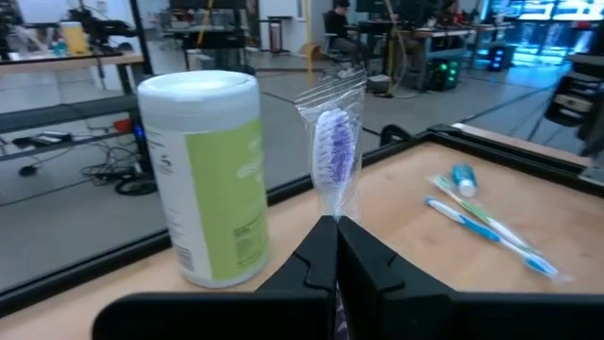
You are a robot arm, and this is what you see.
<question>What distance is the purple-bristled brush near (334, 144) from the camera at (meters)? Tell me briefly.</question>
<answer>0.101 meters.</answer>
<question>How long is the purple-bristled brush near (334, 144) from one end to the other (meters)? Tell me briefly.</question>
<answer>About 0.036 meters, I think.</answer>
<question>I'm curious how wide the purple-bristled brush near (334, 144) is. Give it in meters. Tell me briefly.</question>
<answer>My estimate is 0.014 meters.</answer>
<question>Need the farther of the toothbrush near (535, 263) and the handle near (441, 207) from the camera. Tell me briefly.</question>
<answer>The handle is deeper.</answer>
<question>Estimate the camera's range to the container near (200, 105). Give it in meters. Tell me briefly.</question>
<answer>0.239 meters or so.</answer>
